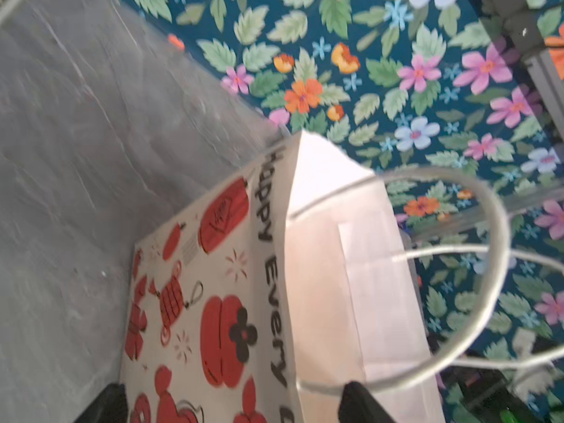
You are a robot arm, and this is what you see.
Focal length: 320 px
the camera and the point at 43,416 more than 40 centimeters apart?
nope
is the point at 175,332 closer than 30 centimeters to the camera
yep
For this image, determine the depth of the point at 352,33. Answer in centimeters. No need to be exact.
Its depth is about 58 centimeters.
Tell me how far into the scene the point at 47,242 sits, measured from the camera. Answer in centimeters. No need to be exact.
Roughly 30 centimeters.
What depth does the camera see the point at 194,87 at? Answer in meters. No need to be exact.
It's roughly 0.54 meters from the lens.
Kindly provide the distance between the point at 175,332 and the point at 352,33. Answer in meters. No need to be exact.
Close to 0.55 meters.
